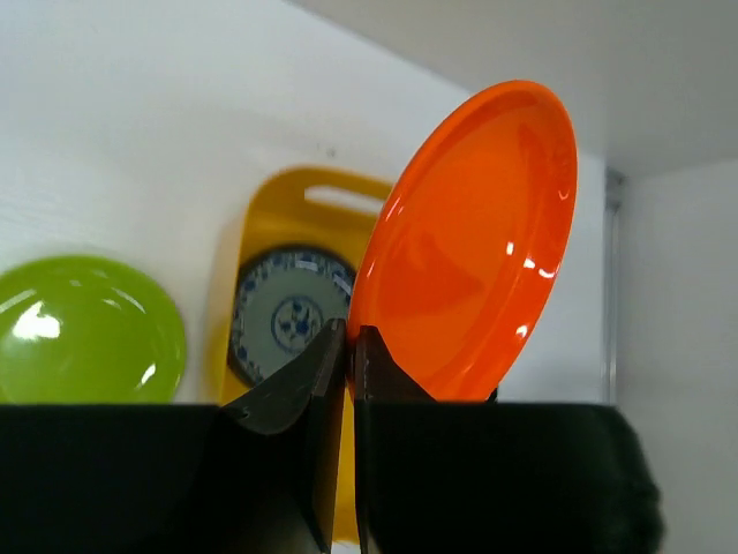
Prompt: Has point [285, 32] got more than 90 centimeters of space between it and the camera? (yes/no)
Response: no

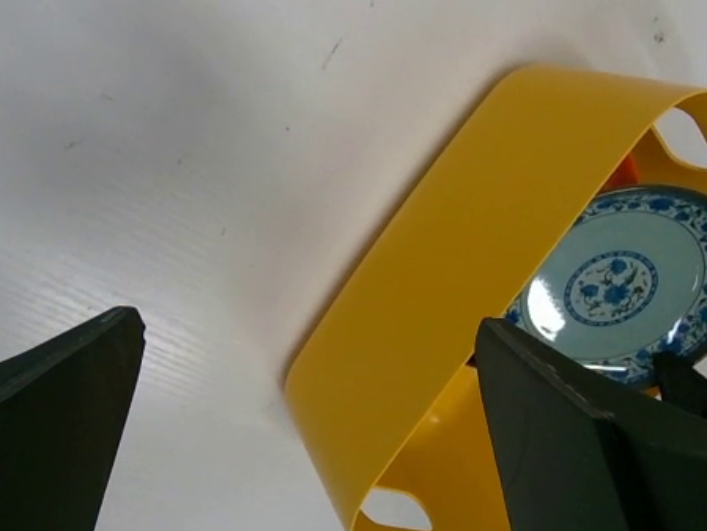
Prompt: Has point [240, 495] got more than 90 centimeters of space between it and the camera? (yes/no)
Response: no

